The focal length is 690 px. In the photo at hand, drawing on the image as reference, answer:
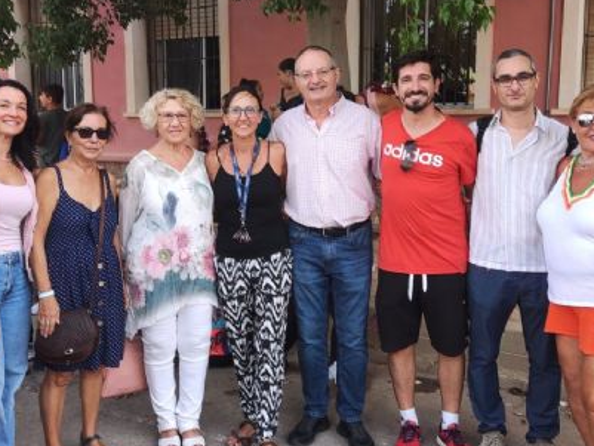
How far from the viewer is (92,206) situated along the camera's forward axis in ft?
10.7

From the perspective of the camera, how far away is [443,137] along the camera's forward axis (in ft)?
10.9

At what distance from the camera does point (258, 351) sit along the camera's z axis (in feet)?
11.7

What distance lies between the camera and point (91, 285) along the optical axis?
3.28 meters

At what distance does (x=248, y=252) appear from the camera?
3.46 metres

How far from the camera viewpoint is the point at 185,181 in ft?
11.3

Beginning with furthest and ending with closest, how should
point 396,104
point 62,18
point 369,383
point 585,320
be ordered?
point 62,18
point 396,104
point 369,383
point 585,320

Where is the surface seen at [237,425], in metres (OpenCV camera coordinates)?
(-0.34, 1.17, 4.02)

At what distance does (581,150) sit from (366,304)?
1.29 m

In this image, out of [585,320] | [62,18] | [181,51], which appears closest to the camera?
[585,320]

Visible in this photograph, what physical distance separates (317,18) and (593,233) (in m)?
3.82

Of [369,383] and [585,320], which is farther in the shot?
[369,383]

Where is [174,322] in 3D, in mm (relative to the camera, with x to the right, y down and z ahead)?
(-629, 507, 3550)

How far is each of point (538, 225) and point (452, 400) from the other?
1.03 m

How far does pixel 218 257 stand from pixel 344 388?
98 centimetres

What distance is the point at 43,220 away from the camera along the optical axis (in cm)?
313

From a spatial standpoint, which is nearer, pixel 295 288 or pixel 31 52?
pixel 295 288

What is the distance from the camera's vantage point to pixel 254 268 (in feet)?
11.4

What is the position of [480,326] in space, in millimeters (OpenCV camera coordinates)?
(896, 505, 3406)

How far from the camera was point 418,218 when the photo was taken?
3.35 meters

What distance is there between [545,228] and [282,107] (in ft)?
11.5

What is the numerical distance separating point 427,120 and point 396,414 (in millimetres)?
1789

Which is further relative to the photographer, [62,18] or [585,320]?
[62,18]
